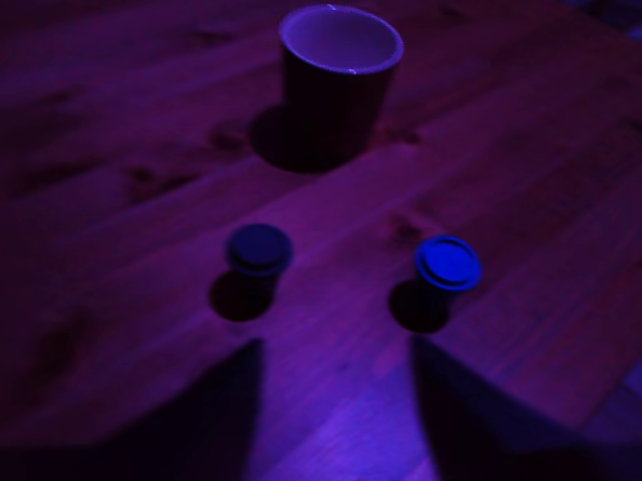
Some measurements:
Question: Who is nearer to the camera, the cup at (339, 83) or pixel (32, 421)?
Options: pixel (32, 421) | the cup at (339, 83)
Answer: pixel (32, 421)

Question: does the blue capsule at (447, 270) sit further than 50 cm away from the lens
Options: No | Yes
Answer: No

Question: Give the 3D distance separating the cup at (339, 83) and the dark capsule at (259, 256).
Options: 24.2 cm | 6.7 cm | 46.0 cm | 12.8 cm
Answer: 12.8 cm

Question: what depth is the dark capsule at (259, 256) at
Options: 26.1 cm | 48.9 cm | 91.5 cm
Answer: 26.1 cm

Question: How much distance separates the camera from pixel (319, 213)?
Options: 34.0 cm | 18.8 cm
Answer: 34.0 cm

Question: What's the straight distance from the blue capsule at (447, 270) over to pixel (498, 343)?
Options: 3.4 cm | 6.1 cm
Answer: 6.1 cm

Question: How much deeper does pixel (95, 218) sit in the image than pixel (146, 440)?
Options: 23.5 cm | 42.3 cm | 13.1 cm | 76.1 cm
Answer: 23.5 cm

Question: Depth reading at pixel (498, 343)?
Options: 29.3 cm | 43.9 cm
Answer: 29.3 cm

